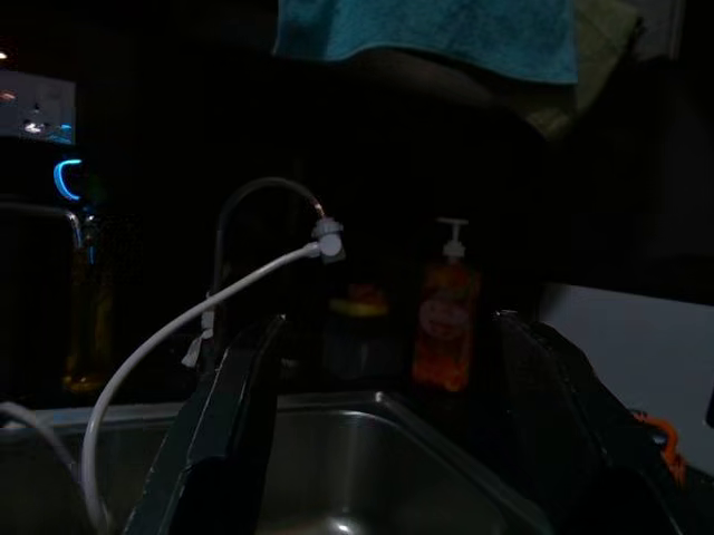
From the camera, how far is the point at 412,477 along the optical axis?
582 mm

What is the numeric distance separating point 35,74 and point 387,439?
2.234ft

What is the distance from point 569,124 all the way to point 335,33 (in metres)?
0.31

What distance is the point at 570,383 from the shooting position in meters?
0.07

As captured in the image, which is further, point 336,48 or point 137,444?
point 137,444

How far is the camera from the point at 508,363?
94 mm

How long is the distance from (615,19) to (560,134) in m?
0.15

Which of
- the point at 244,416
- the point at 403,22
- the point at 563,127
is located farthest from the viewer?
the point at 563,127

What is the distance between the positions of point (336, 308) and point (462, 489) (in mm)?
340

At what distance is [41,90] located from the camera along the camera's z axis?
581 mm

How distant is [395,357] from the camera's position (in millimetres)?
773

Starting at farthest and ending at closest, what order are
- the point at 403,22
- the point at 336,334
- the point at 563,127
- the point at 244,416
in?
1. the point at 336,334
2. the point at 563,127
3. the point at 403,22
4. the point at 244,416

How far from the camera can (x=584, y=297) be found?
0.72 meters

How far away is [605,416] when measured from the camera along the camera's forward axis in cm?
6.9

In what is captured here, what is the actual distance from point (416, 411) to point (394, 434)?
45 mm

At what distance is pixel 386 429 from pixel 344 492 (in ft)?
0.38

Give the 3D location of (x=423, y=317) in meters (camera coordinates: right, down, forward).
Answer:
(0.100, 0.101, 0.725)

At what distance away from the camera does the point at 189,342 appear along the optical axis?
2.252 feet

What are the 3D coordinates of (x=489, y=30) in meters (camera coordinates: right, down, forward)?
(0.133, -0.233, 0.468)

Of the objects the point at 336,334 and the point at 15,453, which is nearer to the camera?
the point at 15,453

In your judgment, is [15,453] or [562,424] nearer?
[562,424]

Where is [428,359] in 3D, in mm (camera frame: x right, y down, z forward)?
(109, 169, 719)

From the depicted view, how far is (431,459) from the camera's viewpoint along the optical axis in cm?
56.1
